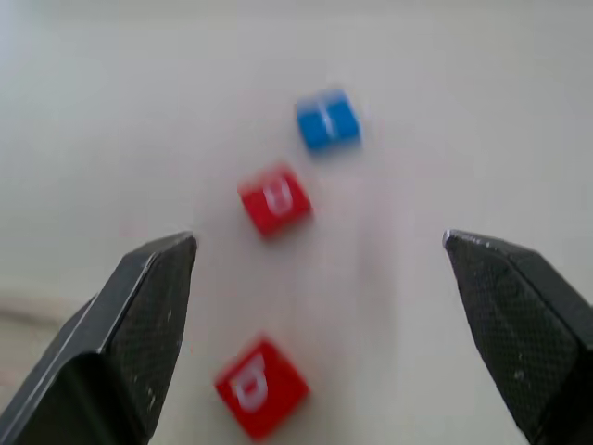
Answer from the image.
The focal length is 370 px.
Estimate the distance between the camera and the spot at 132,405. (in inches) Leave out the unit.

2.4

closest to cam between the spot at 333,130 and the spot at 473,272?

spot at 473,272

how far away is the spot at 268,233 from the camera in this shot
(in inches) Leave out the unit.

7.8

